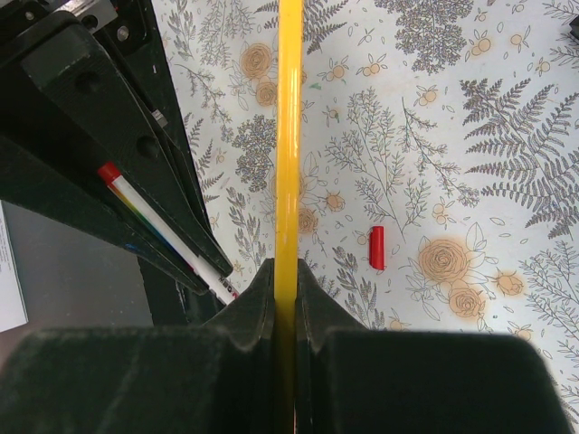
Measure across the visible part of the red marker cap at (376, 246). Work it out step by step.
Real size: about 4.1 cm
Edge pixels: (376, 226), (376, 268)
Size in the image = 268 - 226 = 42 px
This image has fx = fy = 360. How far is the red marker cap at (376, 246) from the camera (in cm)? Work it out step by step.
Depth = focal length * real size / size in the image = 360 * 4.1 / 42 = 35.1 cm
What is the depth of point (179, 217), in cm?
15.9
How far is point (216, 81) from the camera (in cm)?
41.7
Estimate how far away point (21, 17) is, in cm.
11.0
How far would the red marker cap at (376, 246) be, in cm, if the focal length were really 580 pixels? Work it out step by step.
Depth = focal length * real size / size in the image = 580 * 4.1 / 42 = 56.6 cm
